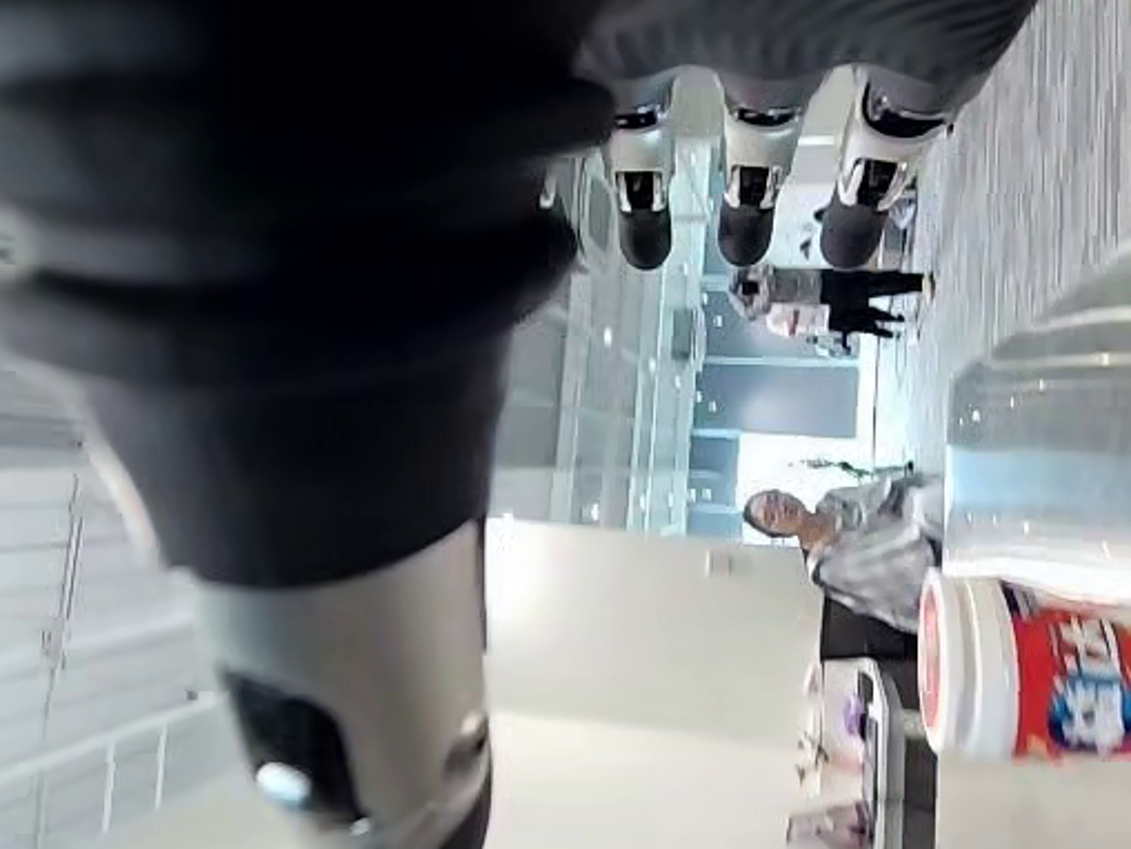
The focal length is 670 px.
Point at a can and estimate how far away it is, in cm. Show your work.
Position in the image: (1027, 676)
Opposite edges: (1084, 757), (1104, 605)
Size in pixels = sqrt((1104 - 1084)**2 + (757 - 605)**2) = 153 px
Real size ~ 4.4 cm
Distance from the camera = focal length * real size / size in pixels = 670 * 4.4 / 153 = 19.3 cm
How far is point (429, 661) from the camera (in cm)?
6.7
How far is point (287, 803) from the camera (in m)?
0.068
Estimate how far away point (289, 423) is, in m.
0.052
